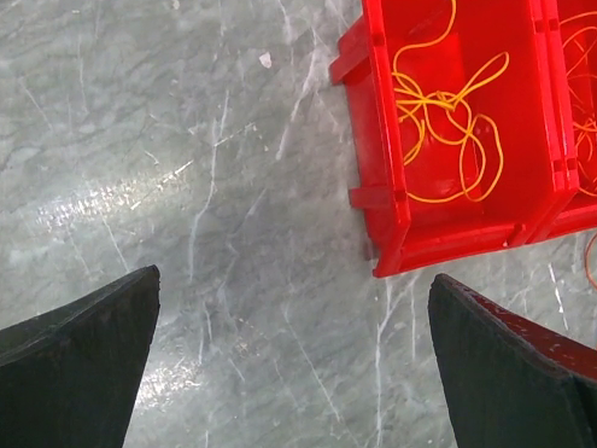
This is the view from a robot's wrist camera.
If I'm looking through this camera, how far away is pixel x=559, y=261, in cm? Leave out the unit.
39.3
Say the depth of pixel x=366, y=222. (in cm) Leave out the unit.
34.9
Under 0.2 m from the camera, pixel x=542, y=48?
no
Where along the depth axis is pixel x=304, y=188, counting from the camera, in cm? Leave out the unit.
34.0
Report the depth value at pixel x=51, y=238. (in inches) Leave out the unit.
11.9
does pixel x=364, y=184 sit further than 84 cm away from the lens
no
